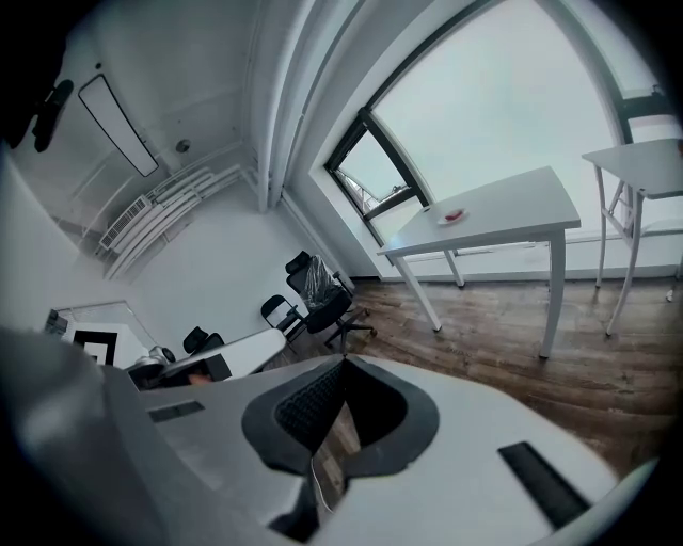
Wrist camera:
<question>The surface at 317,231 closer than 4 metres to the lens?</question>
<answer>yes</answer>
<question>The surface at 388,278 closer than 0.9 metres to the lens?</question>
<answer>no</answer>
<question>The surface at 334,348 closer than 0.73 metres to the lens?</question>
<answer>no</answer>
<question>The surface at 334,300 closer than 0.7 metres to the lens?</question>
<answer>no</answer>
